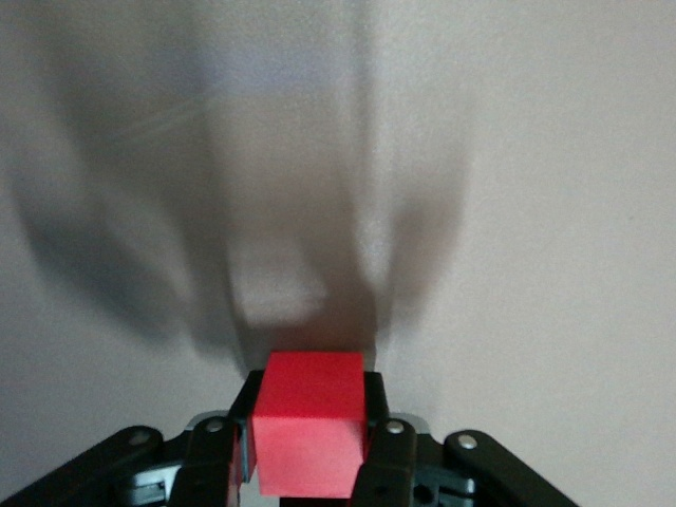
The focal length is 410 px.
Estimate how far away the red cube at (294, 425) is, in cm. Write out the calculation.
True size: about 3.5 cm
Opposite edges: (251, 425), (364, 425)
Size in the image = 364 - 251 = 113 px
Depth = focal length * true size / size in the image = 410 * 3.5 / 113 = 12.7 cm
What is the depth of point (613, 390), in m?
0.18
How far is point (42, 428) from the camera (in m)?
0.18
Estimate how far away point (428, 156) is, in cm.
13.3
